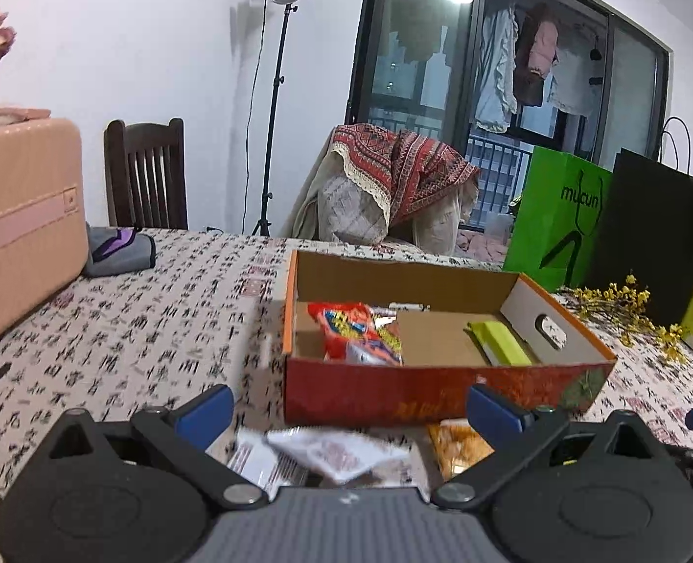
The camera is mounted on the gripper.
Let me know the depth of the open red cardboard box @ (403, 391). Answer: 0.268 m
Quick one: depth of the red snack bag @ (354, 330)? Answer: 0.376 m
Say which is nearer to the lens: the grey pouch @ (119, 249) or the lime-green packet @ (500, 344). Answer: the lime-green packet
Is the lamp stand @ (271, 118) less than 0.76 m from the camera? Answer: no
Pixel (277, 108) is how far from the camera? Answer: 1.596 m
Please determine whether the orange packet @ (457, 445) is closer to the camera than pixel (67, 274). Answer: yes
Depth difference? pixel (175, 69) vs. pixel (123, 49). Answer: 0.325 m
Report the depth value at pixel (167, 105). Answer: 0.967 m
